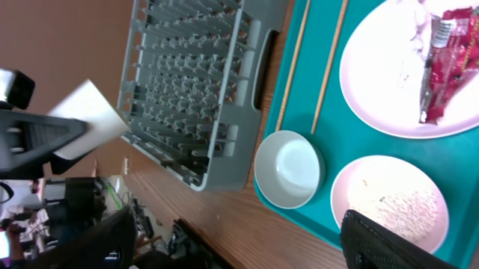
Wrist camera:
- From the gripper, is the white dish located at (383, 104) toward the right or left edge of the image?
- Right.
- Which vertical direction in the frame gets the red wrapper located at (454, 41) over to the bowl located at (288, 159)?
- Down.
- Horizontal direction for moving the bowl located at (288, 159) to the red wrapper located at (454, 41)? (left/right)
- Right.
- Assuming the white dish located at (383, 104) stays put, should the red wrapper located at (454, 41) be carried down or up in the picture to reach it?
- Down.
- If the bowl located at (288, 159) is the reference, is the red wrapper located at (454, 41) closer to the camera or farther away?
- Closer.
